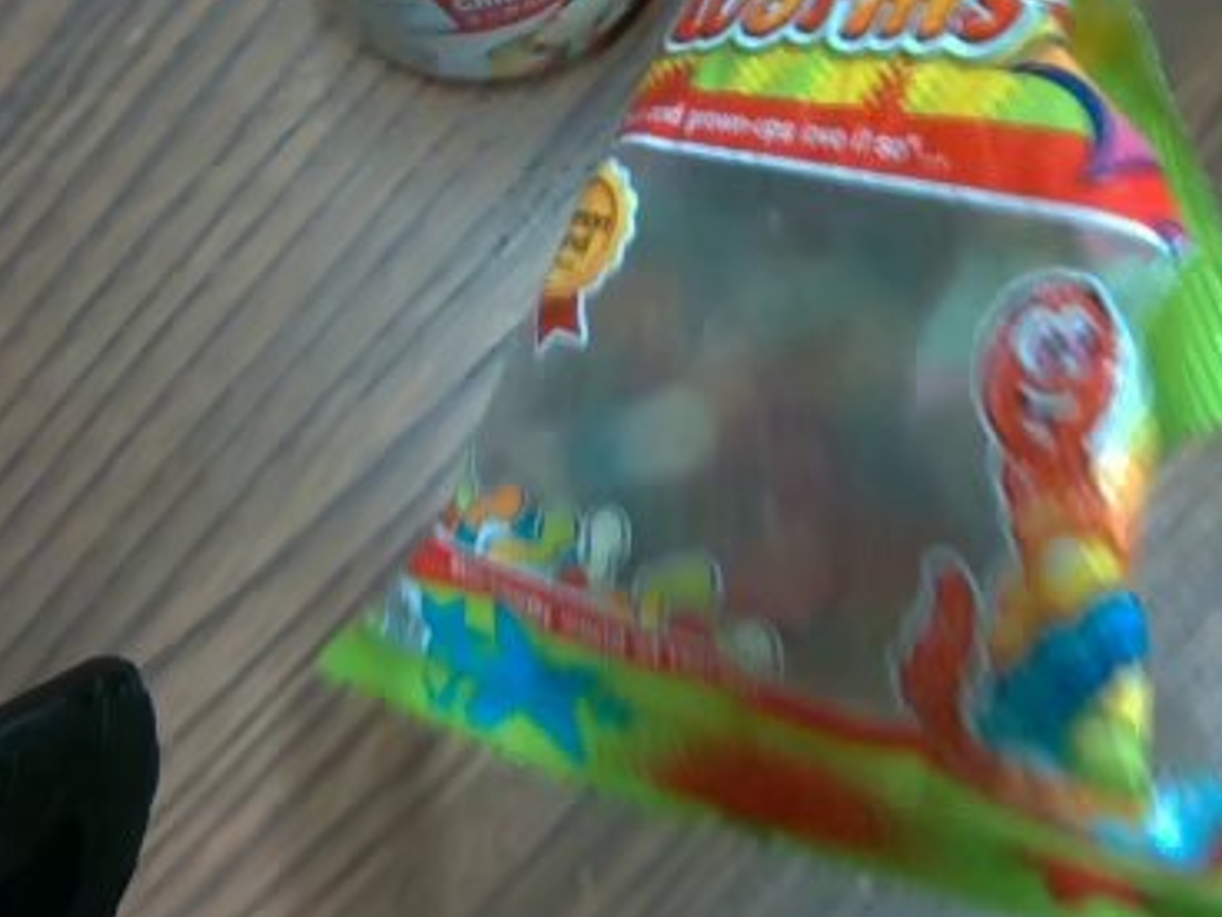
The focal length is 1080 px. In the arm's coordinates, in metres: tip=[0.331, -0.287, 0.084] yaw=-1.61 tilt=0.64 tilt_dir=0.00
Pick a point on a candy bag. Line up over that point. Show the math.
Candy bag: at (765, 599)
Spot straight below the gripper: (710, 666)
Gap right in the picture ≈ 0.007 m
Gap up in the picture ≈ 0.008 m
Picture right, in the arm's axes = (cos(yaw), sin(yaw)) = (cos(-1.61), sin(-1.61)) = (-0.039, -0.999)
Picture up, in the arm's axes = (-sin(yaw), cos(yaw)) = (0.999, -0.039)
Move = gap right · picture right + gap up · picture up = 0.007 · (-0.039, -0.999) + 0.008 · (0.999, -0.039) = (0.008, -0.007) m
Goal = tip + move = (0.331, -0.287) + (0.008, -0.007) = (0.339, -0.294) m
Distance to move = √(0.008² + (-0.007)²) = 0.011 m
Lined up before moving (within 0.02 m)? 0.011 < 0.02, so yes
